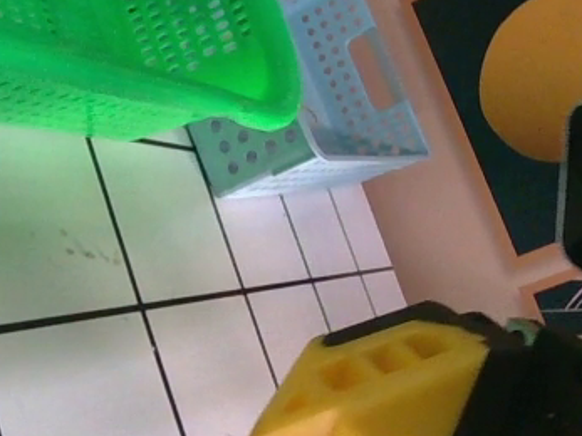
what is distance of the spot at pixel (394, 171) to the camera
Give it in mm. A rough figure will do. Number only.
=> 760
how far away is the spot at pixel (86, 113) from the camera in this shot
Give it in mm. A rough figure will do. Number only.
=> 298
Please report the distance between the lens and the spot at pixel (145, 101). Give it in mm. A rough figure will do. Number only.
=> 245
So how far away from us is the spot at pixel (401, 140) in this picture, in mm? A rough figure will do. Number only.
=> 654
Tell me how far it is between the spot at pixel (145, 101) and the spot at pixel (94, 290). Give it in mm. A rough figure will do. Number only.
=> 111
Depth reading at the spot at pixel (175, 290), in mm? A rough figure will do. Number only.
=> 367
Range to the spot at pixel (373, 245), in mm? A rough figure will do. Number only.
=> 660
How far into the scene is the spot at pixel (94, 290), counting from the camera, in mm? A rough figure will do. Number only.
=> 314
